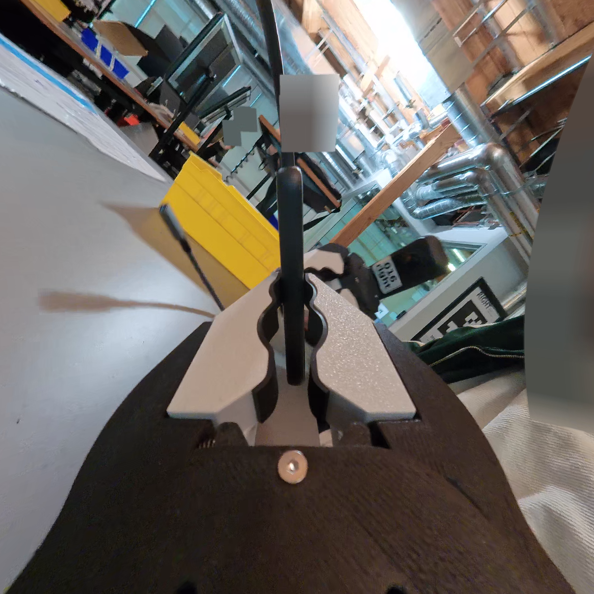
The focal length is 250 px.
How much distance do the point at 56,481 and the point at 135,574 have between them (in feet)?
0.303

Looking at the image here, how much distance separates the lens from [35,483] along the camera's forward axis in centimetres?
9.0

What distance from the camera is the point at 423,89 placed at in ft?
7.483

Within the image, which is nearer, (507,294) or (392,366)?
(392,366)

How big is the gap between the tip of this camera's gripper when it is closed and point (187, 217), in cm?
33.5

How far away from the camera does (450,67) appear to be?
2073 mm

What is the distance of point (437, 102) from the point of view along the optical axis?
226.7 cm

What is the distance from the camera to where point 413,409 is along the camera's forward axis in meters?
0.065

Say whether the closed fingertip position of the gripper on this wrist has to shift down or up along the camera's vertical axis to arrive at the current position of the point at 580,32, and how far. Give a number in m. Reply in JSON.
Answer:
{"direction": "up", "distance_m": 1.934}

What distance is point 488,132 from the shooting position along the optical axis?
2271mm

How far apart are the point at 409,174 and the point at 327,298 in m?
3.272

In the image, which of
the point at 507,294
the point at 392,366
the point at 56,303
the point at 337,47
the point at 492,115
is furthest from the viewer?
the point at 337,47

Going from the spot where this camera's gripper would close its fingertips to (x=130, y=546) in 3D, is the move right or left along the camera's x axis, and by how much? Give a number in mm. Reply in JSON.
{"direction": "left", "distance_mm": 27}

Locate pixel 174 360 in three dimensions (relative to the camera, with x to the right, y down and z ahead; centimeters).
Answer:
(-3.9, 2.0, 7.9)

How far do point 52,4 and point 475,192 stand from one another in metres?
3.916

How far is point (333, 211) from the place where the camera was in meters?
1.880

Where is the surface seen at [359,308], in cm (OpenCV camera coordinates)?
(6.9, 1.2, 27.3)

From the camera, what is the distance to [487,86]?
2.582 metres

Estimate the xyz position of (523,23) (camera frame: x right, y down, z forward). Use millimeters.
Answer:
(1930, -2327, 2119)

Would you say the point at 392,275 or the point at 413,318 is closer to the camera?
the point at 392,275

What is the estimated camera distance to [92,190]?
284 mm

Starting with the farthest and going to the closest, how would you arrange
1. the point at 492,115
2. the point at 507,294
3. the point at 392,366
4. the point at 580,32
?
the point at 507,294, the point at 492,115, the point at 580,32, the point at 392,366

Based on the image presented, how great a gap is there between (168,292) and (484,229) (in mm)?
4039

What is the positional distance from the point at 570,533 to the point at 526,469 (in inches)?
1.81

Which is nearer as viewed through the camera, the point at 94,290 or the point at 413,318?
the point at 94,290

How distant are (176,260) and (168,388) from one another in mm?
282

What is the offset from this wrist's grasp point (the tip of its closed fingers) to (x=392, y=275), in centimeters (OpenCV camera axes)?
(11.2, -1.0, 14.0)
